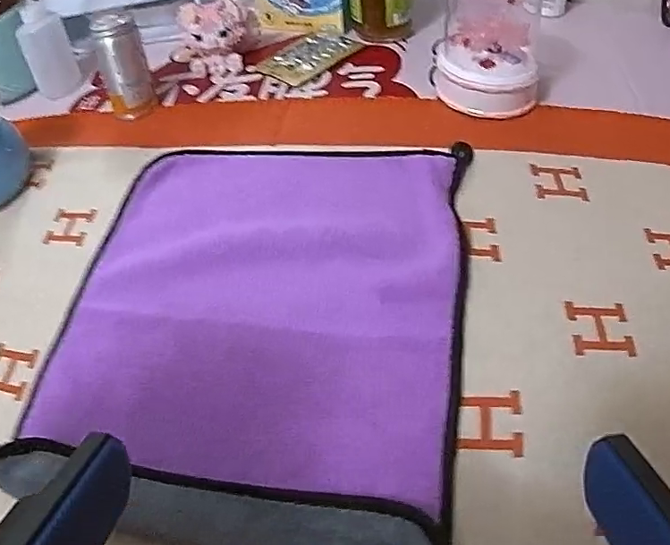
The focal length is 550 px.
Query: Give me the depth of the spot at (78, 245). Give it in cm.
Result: 44.6
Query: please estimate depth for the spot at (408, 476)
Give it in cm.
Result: 29.8
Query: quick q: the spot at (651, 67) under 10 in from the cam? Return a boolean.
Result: false
